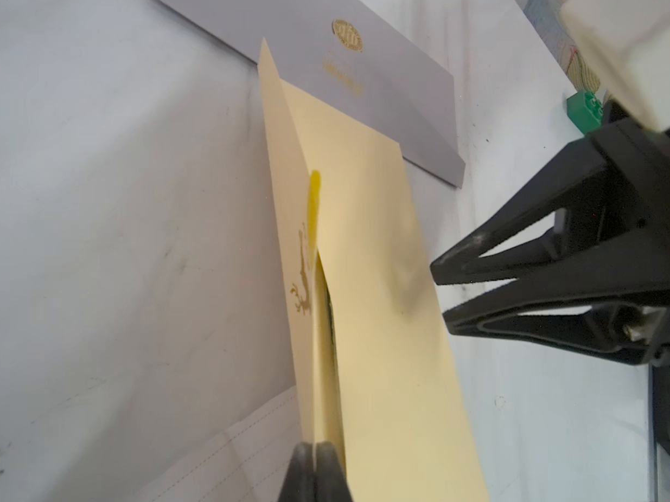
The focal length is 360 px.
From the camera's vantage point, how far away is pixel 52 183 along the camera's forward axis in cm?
12.7

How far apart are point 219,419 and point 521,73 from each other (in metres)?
0.443

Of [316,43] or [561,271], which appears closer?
[561,271]

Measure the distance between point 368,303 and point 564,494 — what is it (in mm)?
199

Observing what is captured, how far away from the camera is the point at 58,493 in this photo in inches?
4.07

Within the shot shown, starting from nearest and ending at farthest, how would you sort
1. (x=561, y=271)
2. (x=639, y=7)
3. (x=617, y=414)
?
(x=639, y=7), (x=561, y=271), (x=617, y=414)

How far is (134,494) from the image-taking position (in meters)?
0.114

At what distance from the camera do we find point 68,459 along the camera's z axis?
10.7 centimetres

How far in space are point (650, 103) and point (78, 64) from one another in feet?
0.619

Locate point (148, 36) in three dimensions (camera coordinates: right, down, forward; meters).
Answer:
(-0.087, -0.093, 0.168)

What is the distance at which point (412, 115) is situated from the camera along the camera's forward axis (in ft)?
0.880

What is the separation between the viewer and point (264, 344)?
0.154m

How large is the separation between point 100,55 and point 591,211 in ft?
0.698

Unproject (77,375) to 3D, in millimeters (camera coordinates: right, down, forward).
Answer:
(-85, 38, 115)

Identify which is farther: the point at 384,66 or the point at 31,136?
the point at 384,66

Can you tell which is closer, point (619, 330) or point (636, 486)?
point (619, 330)

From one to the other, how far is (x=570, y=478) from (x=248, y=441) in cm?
22.9

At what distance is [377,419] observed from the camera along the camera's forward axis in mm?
139

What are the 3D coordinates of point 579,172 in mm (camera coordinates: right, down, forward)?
(93, -28, 145)

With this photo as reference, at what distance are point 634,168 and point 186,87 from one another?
18.5 cm

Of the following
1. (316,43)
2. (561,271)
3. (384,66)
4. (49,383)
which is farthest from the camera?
(384,66)

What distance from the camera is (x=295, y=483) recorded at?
7.7 centimetres

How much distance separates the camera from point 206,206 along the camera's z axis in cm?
15.8
